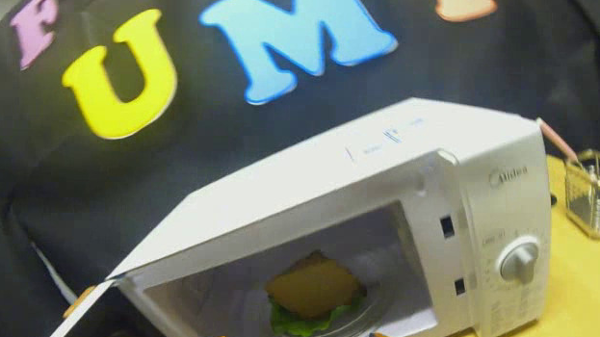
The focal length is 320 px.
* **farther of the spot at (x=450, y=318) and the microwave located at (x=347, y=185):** the spot at (x=450, y=318)
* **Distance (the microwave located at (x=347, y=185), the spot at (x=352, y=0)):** 58.4cm
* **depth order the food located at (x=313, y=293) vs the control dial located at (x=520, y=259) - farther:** the food
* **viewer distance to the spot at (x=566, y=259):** 30.3cm
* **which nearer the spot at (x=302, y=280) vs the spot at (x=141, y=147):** the spot at (x=302, y=280)
